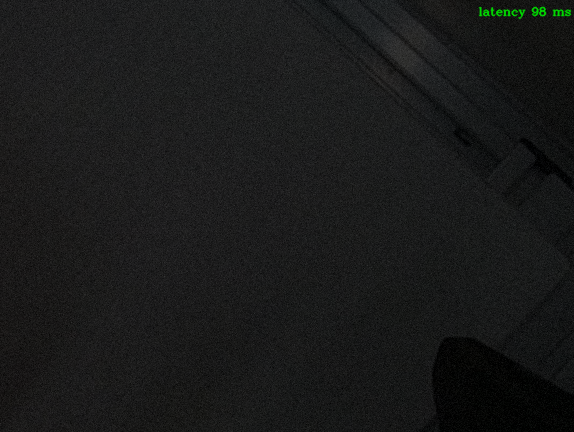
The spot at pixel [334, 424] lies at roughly 0.335 m from the camera.
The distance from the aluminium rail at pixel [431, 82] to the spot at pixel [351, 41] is 0.039 m.
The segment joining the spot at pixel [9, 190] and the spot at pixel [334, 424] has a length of 0.162 m.
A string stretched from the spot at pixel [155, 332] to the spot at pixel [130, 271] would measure 0.026 m.
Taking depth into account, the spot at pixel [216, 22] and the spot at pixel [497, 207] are 0.136 m apart.
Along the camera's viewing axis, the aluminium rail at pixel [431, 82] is 0.371 m out.
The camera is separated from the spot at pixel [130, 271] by 0.337 m.
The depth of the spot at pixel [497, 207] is 0.346 m.
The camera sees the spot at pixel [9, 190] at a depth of 0.338 m.
